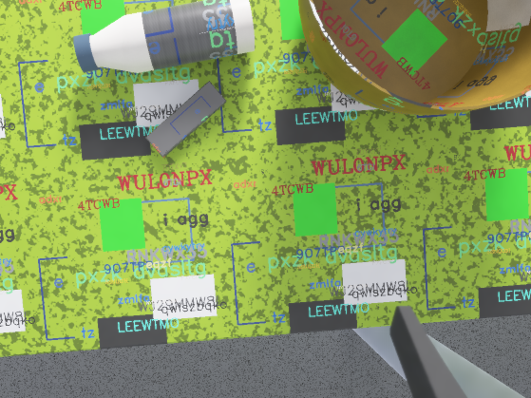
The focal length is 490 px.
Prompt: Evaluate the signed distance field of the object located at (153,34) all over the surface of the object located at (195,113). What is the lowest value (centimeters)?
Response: 1.7 cm

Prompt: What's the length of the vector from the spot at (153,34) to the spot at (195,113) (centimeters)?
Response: 7.5 cm

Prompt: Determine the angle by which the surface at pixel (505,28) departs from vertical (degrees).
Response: 15°

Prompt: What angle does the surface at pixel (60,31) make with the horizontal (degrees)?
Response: 0°

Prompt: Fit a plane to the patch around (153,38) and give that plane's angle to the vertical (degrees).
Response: 76°

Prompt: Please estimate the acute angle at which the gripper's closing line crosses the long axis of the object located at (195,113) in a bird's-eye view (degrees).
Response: 41°

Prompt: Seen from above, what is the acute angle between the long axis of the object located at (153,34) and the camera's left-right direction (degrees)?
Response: 11°

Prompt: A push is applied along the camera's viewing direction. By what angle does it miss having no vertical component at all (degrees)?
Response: 84°

